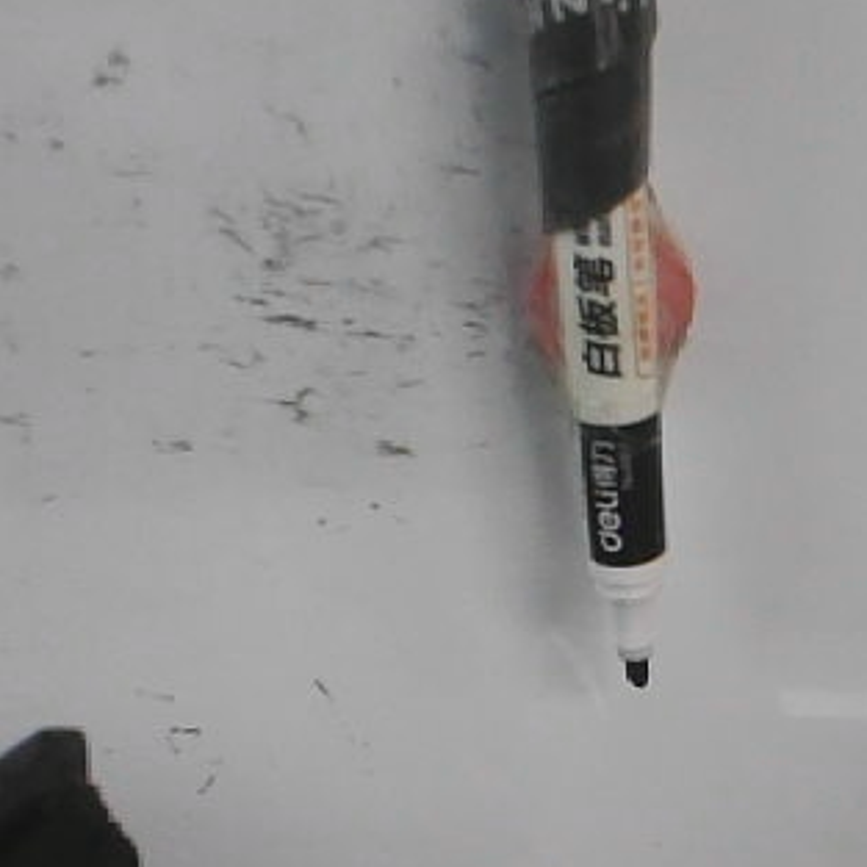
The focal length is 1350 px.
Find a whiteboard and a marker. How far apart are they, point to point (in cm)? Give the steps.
Whiteboard: at (101, 394), depth ≈ 24.6 cm
Marker: at (613, 289), depth ≈ 21.6 cm
Gap in the image plane ≈ 9.2 cm
Depth gap = 24.6 − 21.6 = 3.0 cm
Distance = √(gap in the image plane² + depth gap²) = √(9.2² + 3.0²) = 9.7 cm
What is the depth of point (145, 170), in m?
0.228
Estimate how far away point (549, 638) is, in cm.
27.8
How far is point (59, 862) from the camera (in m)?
0.099
